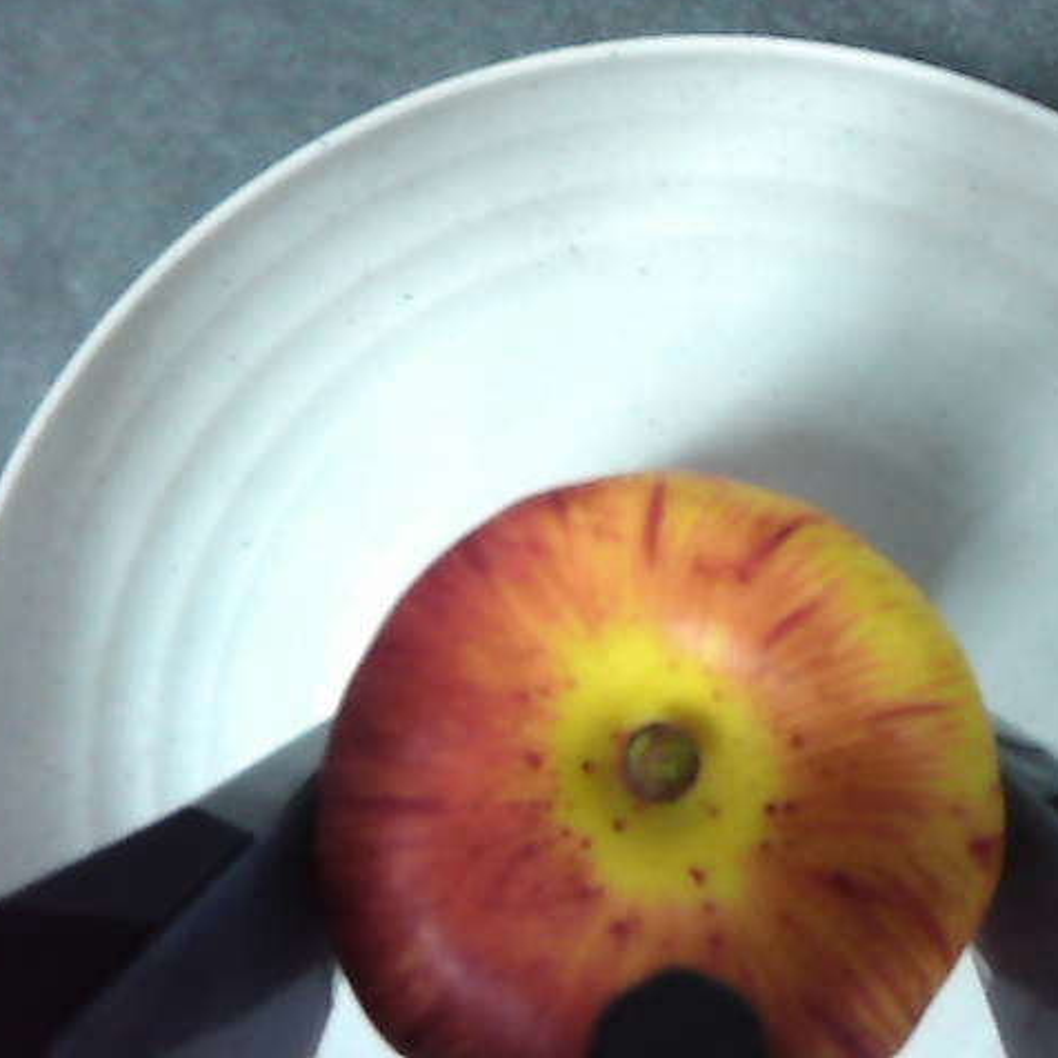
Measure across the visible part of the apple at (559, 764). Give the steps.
Actual size ≈ 6.3 cm
Edges: (323, 764), (996, 764)
Size in the image = 996 - 323 = 673 px
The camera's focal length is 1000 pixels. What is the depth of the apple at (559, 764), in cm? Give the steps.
Distance = focal length * actual size / size in the image = 1000 * 6.3 / 673 = 9.4 cm
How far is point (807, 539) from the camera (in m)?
0.094
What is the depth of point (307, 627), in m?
0.150
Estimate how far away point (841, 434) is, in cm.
14.8
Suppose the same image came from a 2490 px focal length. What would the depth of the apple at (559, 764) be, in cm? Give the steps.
Distance = focal length * actual size / size in the image = 2490 * 6.3 / 673 = 23.3 cm
